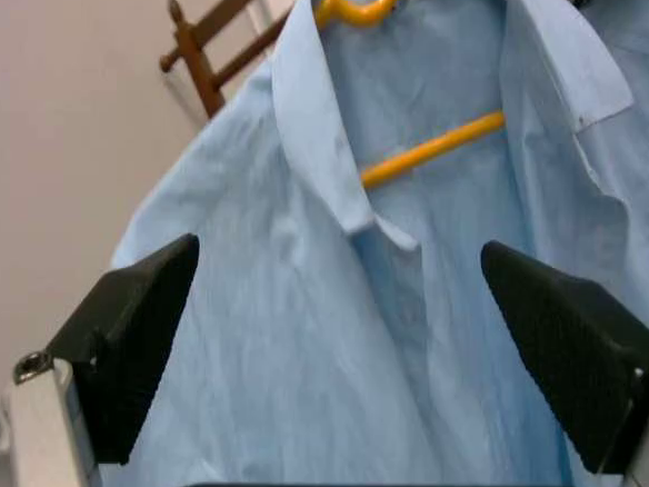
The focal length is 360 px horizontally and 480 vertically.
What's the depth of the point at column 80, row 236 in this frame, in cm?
Roughly 54.4 cm.

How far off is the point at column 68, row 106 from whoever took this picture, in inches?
The camera is 22.9 in from the point at column 68, row 106.

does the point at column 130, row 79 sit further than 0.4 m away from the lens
yep

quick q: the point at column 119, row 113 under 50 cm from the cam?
nope

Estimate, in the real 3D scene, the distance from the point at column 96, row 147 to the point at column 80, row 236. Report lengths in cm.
They're about 13.1 cm apart.

